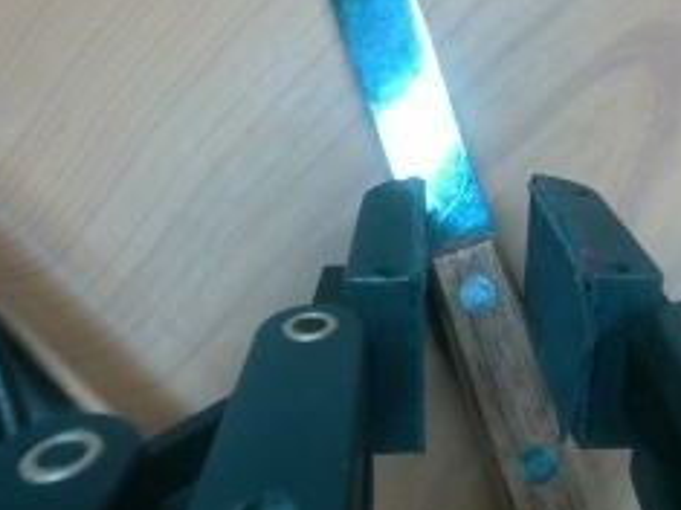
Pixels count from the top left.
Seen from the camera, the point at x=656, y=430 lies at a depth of 7.4 centimeters.
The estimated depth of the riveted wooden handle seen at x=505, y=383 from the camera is 10.6 centimeters.
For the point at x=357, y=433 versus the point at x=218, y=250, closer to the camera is the point at x=357, y=433.
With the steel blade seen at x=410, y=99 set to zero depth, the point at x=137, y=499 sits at -7.2 centimeters.
